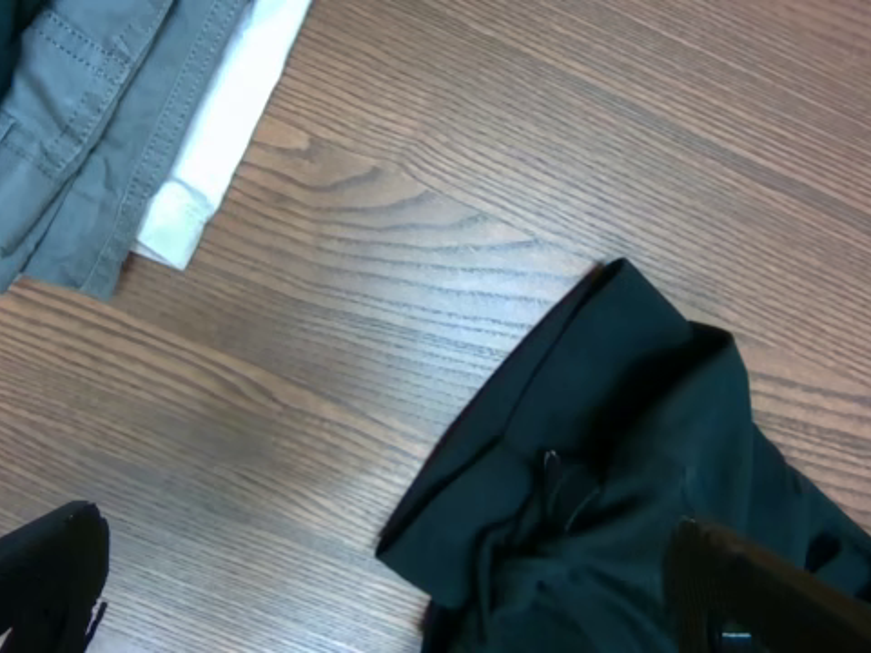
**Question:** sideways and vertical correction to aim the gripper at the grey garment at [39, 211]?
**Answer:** 14.4 centimeters left; 0.9 centimeters up

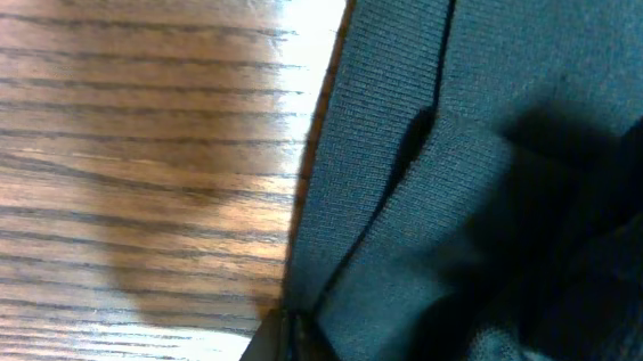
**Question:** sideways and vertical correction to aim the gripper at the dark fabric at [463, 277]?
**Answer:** 4.2 centimeters right; 1.5 centimeters up

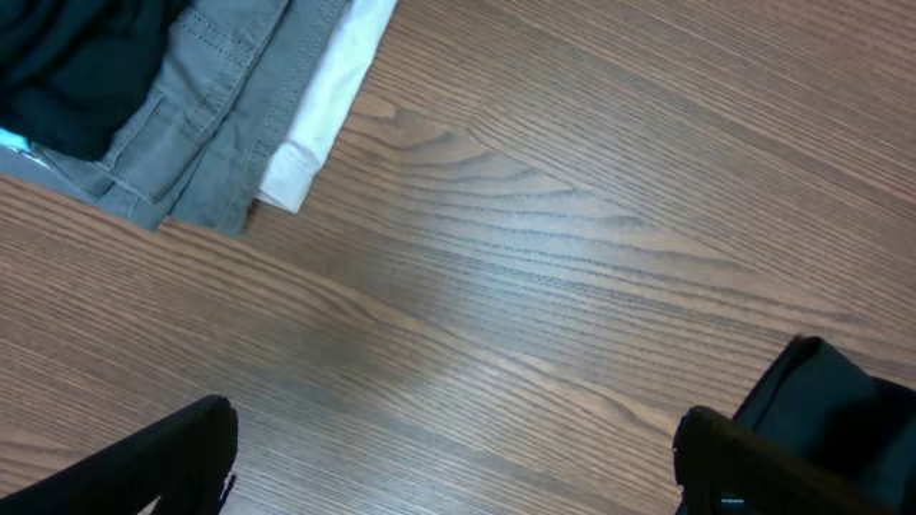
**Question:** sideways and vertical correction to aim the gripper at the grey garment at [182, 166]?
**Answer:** 14.3 centimeters left; 1.0 centimeters up

